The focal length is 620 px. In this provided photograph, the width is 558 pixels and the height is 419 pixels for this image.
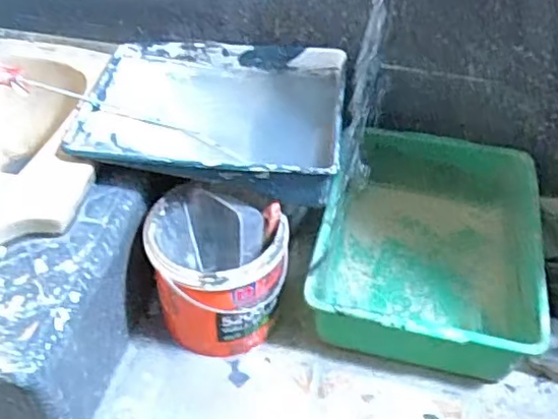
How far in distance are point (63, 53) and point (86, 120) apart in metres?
0.203

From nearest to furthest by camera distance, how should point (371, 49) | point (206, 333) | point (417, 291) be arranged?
point (371, 49), point (206, 333), point (417, 291)

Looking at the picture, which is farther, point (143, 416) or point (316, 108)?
point (316, 108)

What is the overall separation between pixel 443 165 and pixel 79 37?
2.232 ft

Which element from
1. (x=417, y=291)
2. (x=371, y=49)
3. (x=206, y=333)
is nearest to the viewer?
(x=371, y=49)

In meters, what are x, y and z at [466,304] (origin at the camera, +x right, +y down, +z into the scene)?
(0.276, 0.140, 0.934)

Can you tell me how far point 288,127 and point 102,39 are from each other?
42.4cm

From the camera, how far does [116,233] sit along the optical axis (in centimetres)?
78.5

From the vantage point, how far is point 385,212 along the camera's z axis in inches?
41.63

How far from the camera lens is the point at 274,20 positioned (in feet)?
3.180

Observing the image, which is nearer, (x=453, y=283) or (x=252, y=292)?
(x=252, y=292)

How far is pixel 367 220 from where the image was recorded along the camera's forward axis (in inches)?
41.21

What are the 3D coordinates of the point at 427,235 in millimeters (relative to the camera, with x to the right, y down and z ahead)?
(247, 42, 1043)

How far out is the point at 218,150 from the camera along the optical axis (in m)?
0.823

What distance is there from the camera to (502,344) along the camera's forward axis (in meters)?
0.765

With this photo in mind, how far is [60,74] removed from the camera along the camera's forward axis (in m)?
0.979

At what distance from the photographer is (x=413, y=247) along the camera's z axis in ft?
3.390

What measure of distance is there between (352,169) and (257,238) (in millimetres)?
155

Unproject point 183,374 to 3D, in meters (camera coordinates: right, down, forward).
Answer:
(-0.134, 0.230, 0.871)

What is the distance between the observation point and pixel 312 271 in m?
0.839

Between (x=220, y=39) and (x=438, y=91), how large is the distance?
0.367m

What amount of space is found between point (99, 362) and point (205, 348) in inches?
5.92

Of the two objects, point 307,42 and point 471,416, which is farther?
point 307,42
